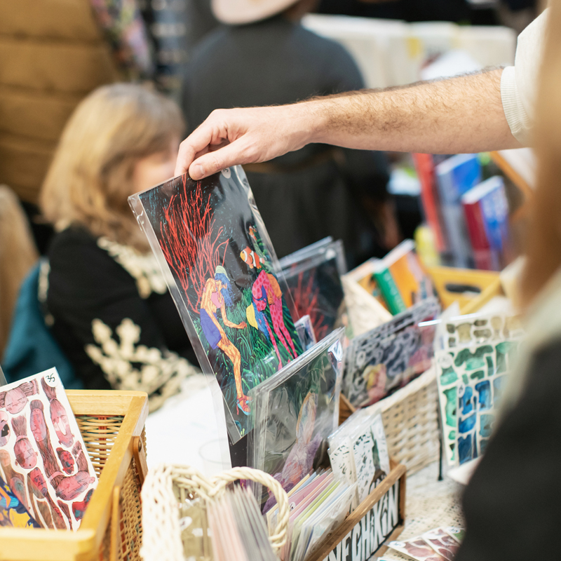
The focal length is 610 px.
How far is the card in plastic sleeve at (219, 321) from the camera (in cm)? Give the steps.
Edges: (148, 189), (251, 429)
True span ~ 31.8 cm
Span in the image = sqrt((251 - 148)**2 + (429 - 189)**2) = 261 px
Distance = focal length * true span / span in the image = 610 * 31.8 / 261 = 74.3 cm
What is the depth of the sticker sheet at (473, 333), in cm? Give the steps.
Edges: (435, 333), (522, 326)
True span ~ 12.3 cm
Span in the image = sqrt((522 - 435)**2 + (333 - 326)**2) = 87 px
Distance = focal length * true span / span in the image = 610 * 12.3 / 87 = 86.2 cm
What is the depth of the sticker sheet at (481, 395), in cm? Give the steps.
Edges: (470, 346), (470, 460)
True span ~ 16.3 cm
Span in the image = 460 - 346 = 114 px
Distance = focal length * true span / span in the image = 610 * 16.3 / 114 = 87.2 cm
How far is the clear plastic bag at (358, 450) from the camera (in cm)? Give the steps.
Edges: (349, 416), (365, 498)
True span ~ 10.4 cm
Span in the image = sqrt((365 - 349)**2 + (498 - 416)**2) = 84 px
Distance = focal length * true span / span in the image = 610 * 10.4 / 84 = 75.5 cm
